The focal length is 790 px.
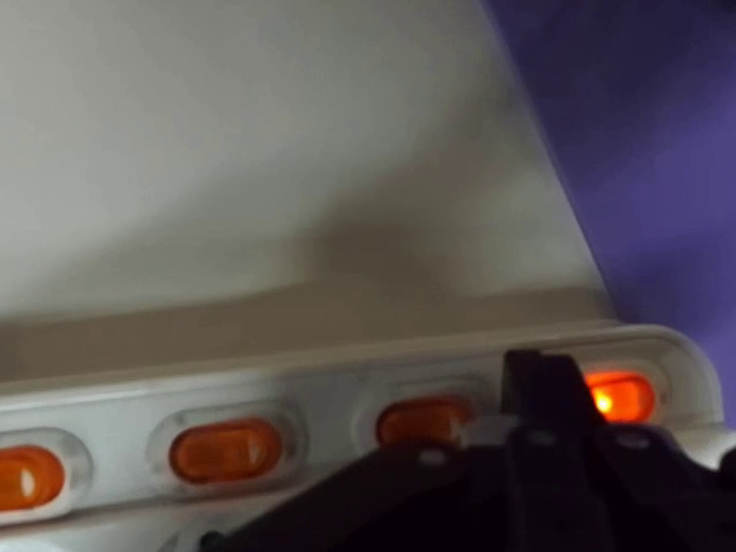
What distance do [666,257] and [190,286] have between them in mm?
125

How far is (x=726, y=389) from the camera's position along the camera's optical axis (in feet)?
0.701

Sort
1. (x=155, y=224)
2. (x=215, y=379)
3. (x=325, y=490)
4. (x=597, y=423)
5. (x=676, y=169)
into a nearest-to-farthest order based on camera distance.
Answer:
(x=325, y=490) < (x=597, y=423) < (x=215, y=379) < (x=155, y=224) < (x=676, y=169)

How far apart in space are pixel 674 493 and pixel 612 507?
11mm

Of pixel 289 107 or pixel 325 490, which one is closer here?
pixel 325 490

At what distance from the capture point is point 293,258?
7.66 inches

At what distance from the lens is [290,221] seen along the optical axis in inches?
7.67

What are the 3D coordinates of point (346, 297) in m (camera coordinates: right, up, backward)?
(-0.005, -0.005, -0.197)

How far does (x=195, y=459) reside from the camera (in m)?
0.156

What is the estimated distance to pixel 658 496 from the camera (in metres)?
0.105

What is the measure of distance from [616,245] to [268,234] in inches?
3.60

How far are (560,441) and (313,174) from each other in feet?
0.322

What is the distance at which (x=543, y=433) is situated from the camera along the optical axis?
0.414 feet

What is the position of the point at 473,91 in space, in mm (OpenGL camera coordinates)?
(27, 47, -204)

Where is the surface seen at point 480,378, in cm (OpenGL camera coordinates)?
(2.4, -2.2, -16.7)

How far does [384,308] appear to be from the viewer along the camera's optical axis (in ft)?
0.650

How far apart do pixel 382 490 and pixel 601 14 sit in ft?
0.502

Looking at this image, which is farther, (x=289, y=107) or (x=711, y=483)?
(x=289, y=107)

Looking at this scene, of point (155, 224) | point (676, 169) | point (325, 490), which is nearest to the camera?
point (325, 490)

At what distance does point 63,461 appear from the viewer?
0.151 meters

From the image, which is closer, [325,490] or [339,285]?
[325,490]

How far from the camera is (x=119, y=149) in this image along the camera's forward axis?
188 mm

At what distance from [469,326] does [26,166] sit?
11.1 cm
